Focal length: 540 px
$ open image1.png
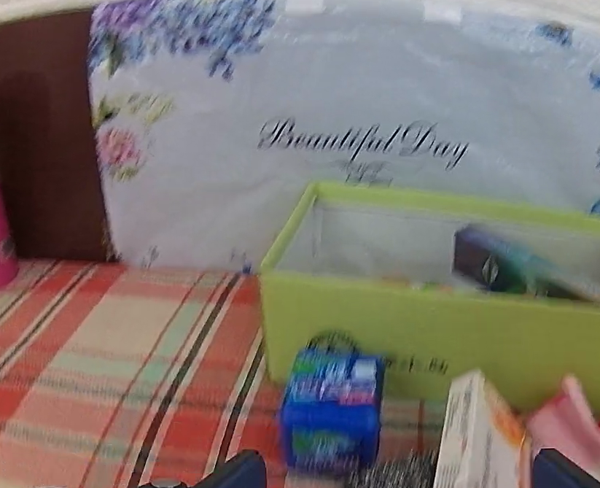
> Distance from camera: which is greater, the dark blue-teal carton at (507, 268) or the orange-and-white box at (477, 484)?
The dark blue-teal carton.
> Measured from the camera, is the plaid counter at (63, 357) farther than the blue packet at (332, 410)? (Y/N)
Y.
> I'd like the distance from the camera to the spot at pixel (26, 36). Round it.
45 cm.
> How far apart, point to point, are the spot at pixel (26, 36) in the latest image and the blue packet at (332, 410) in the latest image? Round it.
44 cm.
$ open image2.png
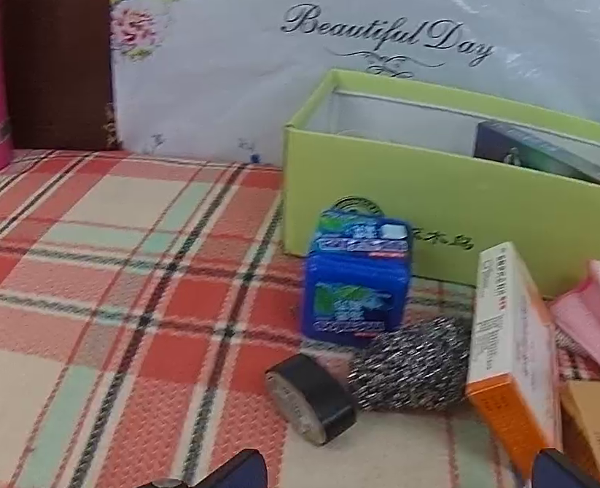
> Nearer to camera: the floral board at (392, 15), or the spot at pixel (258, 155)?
The floral board at (392, 15).
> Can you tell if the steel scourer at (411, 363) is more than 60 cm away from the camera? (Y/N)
N.
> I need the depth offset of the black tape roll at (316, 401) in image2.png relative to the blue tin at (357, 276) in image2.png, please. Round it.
-4 cm.
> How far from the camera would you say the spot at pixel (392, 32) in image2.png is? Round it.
42 cm.
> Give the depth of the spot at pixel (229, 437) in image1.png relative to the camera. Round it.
33 cm.
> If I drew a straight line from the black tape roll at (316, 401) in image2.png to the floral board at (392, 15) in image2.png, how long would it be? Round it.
32 cm.
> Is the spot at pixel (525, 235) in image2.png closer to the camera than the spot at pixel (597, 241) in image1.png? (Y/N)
Y.
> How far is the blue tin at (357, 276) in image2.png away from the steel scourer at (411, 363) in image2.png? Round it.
5 cm.
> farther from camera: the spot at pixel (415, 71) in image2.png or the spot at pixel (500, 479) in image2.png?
The spot at pixel (415, 71) in image2.png.
